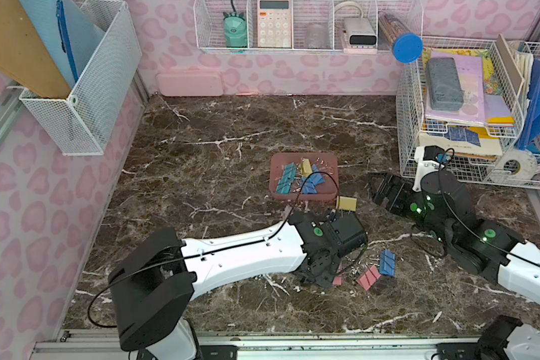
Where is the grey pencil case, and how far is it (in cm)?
(445, 93), 88.1 cm
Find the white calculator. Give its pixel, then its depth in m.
(274, 25), 0.969 m
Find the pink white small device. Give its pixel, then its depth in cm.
(359, 34), 89.9 cm
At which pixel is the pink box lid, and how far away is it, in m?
(177, 81), 1.197 m
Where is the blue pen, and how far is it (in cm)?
(61, 15), 65.7 cm
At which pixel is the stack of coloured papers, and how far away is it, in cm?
(462, 84), 94.8 cm
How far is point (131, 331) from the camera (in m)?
0.430
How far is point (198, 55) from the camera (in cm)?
115.5
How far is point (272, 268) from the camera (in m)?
0.533
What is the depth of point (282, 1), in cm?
96.6
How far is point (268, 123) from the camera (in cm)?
115.9
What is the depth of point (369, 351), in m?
0.774
